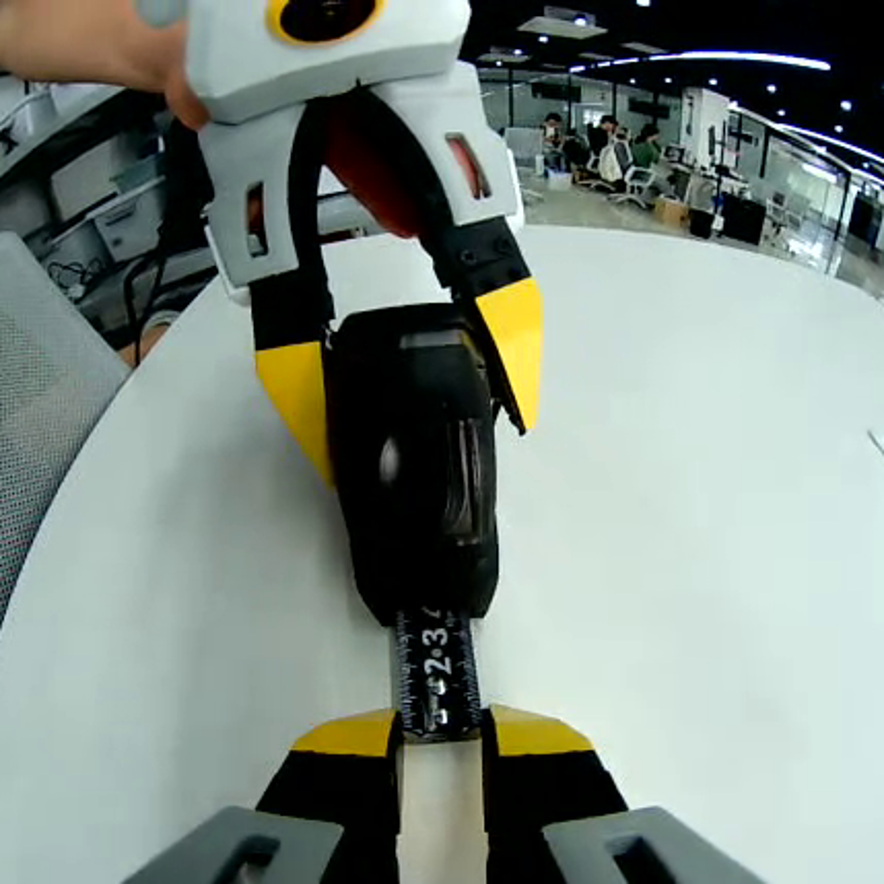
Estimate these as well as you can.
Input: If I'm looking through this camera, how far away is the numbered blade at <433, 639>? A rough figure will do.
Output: About 13cm.
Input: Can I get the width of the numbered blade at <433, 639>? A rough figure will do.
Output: Around 2cm, I'd say.
